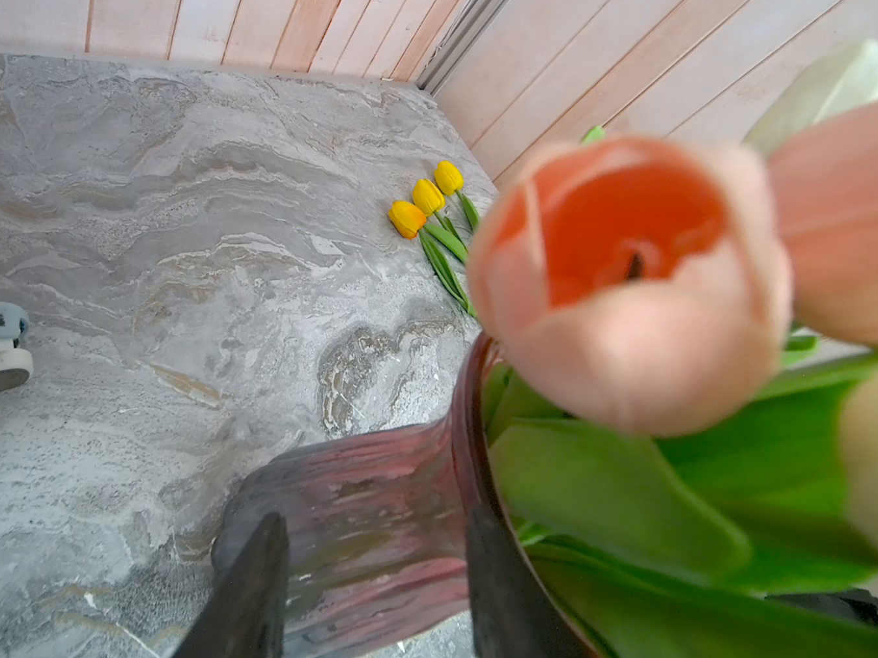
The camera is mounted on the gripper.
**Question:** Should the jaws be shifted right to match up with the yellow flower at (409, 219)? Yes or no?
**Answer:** yes

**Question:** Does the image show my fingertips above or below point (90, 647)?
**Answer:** above

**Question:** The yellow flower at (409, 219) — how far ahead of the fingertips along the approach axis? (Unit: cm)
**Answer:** 39.5 cm

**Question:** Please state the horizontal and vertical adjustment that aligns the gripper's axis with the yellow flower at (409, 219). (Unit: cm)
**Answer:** right by 3.4 cm and down by 7.5 cm

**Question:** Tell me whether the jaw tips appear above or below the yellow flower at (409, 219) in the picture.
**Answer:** below

